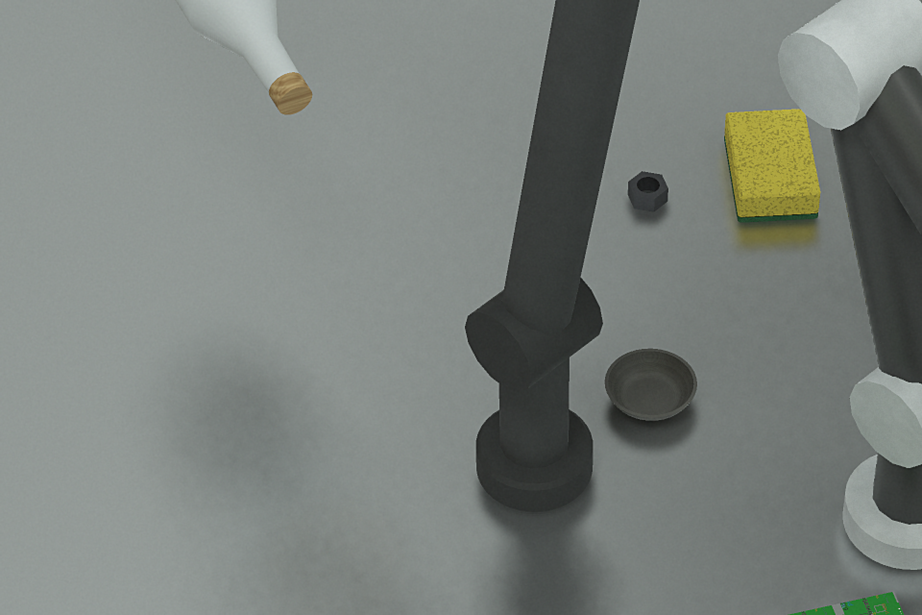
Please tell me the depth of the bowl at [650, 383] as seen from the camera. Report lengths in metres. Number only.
2.43

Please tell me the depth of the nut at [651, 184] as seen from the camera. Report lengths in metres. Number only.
2.59

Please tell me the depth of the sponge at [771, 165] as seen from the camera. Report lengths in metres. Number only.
2.56

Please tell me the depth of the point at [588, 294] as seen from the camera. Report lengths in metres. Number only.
2.23

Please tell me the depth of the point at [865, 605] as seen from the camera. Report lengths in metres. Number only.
2.24

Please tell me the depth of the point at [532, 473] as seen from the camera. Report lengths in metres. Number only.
2.32

